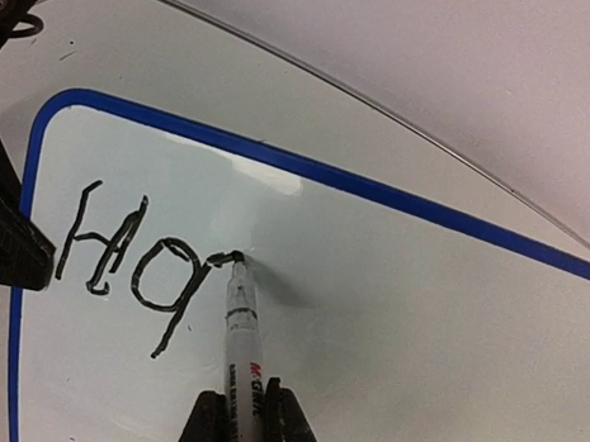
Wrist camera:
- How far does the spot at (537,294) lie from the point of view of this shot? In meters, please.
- ~0.140 m.
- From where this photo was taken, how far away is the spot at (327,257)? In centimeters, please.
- ~14.3 cm.
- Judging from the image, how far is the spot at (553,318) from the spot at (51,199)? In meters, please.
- ~0.193 m.
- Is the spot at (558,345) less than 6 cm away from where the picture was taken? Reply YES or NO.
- NO.
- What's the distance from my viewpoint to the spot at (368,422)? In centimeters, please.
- ~15.8 cm.
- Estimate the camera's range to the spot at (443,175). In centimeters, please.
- ~46.6 cm.
